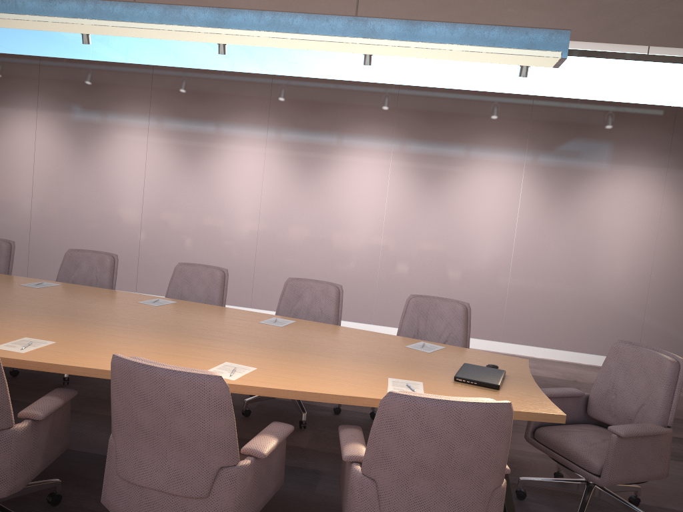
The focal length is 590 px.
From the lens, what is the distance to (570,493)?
140 inches

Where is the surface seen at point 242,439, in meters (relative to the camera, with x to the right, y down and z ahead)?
(-0.64, 1.18, 3.81)

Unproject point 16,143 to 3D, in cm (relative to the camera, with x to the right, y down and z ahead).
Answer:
(-429, -149, 781)

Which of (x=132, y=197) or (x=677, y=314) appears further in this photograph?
(x=132, y=197)

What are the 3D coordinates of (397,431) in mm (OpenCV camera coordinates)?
(196, 619, 2083)

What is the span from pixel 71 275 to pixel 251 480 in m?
3.37

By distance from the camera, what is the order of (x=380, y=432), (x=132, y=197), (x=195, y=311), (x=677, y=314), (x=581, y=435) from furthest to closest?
(x=132, y=197) > (x=677, y=314) > (x=195, y=311) > (x=581, y=435) > (x=380, y=432)

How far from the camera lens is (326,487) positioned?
3294 millimetres

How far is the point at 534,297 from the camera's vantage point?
6.99 m

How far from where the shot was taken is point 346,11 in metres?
4.73

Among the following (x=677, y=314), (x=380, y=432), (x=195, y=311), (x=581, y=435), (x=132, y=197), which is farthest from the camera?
(x=132, y=197)

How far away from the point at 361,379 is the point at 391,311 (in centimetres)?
443

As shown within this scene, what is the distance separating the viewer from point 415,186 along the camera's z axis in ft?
23.3

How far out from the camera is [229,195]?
7436 millimetres

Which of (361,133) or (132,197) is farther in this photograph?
(132,197)

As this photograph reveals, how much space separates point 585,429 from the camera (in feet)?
11.1

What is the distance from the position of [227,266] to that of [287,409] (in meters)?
3.39

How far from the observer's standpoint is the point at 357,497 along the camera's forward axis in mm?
2187

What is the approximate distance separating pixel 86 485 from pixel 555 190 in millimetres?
5726

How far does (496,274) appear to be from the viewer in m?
7.03

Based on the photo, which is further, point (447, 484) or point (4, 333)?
point (4, 333)

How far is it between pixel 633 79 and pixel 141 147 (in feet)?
19.9

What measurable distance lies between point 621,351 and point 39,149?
7.33 meters
